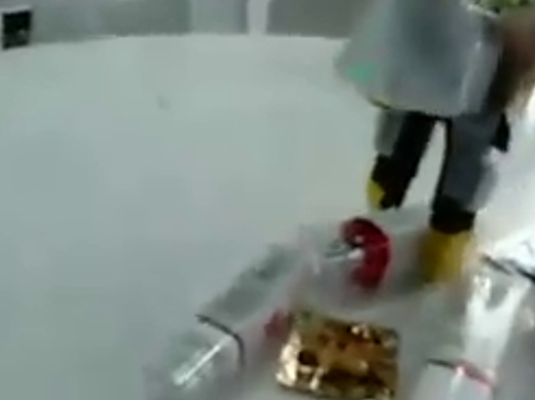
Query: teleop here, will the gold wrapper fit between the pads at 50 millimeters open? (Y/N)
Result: N.
